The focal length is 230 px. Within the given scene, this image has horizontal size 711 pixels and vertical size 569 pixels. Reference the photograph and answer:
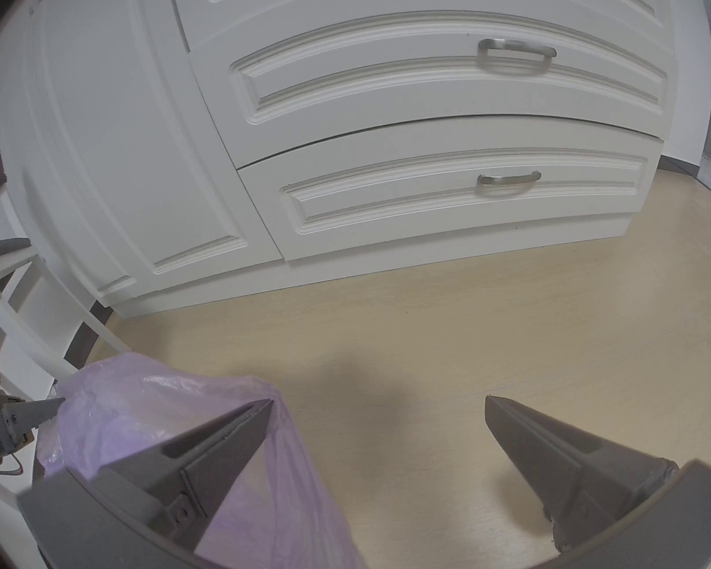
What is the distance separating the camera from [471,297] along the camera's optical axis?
358 mm

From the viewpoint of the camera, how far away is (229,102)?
227mm

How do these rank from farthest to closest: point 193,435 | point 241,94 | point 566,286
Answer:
point 566,286, point 241,94, point 193,435

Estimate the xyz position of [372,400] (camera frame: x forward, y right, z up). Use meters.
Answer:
(0.291, 0.021, -0.158)

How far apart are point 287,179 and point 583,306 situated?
52.0 cm

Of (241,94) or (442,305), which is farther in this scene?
(442,305)

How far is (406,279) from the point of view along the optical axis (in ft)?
1.396

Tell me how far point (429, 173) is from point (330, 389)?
1.128ft

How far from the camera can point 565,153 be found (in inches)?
9.31

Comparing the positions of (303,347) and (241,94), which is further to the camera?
(303,347)

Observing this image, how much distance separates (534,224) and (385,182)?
296 millimetres

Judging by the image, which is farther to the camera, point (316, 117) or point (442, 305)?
point (442, 305)

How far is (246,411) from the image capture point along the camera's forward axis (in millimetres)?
77

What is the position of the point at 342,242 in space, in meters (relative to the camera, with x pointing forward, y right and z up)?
(0.389, -0.023, 0.072)

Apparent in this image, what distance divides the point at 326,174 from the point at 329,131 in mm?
61

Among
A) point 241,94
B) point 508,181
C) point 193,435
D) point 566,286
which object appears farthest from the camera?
point 566,286

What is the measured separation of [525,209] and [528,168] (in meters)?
0.077

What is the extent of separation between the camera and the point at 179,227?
14.51 inches

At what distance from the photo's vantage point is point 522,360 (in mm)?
260

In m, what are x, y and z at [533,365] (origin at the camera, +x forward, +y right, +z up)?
(0.251, 0.245, -0.113)

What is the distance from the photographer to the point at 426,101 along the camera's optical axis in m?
0.225

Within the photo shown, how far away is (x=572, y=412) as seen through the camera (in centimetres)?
18.9

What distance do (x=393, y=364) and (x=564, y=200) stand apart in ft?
1.350
